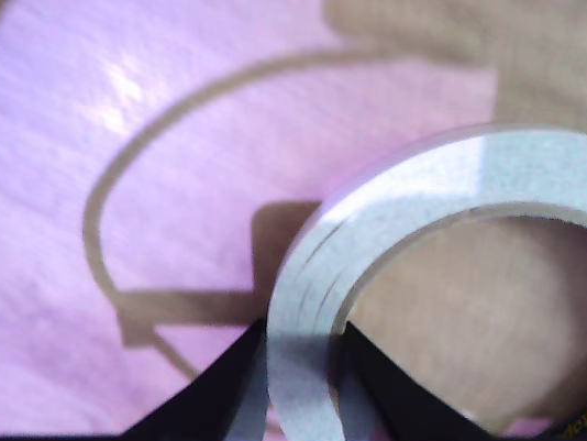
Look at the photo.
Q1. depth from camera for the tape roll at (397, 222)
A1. 111 millimetres from the camera.

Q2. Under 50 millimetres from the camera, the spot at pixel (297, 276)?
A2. no

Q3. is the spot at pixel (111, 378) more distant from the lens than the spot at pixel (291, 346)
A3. yes

